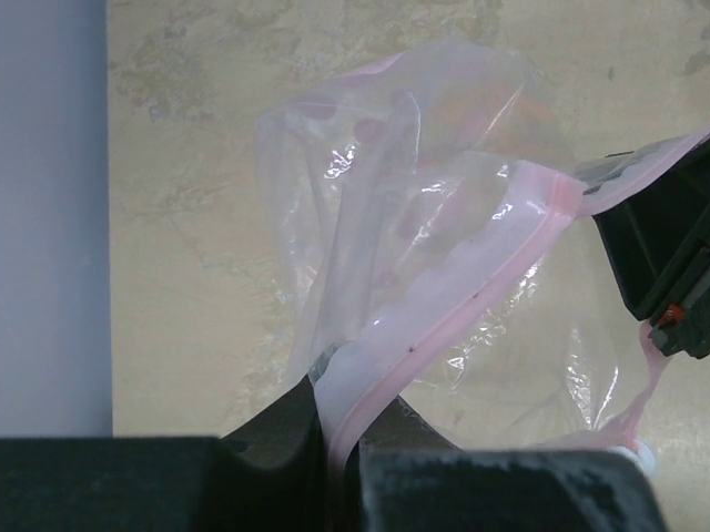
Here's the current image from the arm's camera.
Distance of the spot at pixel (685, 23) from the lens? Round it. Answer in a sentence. From the look of it, the spot at pixel (685, 23) is 14 inches from the camera.
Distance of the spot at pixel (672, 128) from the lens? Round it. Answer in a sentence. From the look of it, the spot at pixel (672, 128) is 14 inches from the camera.
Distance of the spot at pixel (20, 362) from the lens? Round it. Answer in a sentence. From the look of it, the spot at pixel (20, 362) is 17 inches from the camera.
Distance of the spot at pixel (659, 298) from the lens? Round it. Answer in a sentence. From the look of it, the spot at pixel (659, 298) is 7 inches from the camera.
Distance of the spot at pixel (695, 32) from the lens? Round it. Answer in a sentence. From the look of it, the spot at pixel (695, 32) is 14 inches from the camera.
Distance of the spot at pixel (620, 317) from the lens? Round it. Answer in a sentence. From the look of it, the spot at pixel (620, 317) is 14 inches from the camera.
